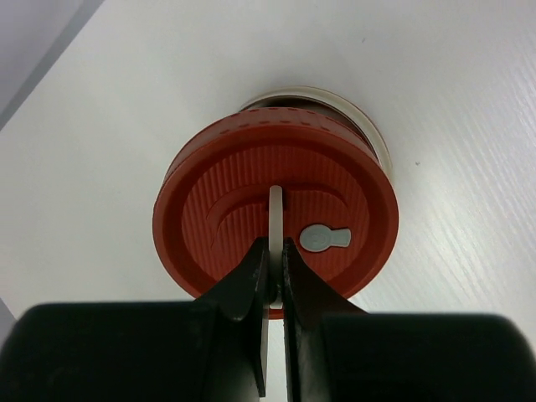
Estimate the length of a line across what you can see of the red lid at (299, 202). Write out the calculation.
Physical size ≈ 10.5 cm
Opposite edges: (156, 202), (396, 202)
Size in the image = 396 − 156 = 240 px
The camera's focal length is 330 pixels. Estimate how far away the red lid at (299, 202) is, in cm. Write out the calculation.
Depth = focal length × physical size ÷ size in the image = 330 × 10.5 ÷ 240 = 14.4 cm
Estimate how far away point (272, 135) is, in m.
0.130
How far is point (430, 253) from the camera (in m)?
0.223
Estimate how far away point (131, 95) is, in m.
0.267
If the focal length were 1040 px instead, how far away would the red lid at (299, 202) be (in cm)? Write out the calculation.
Depth = focal length × physical size ÷ size in the image = 1040 × 10.5 ÷ 240 = 45.5 cm
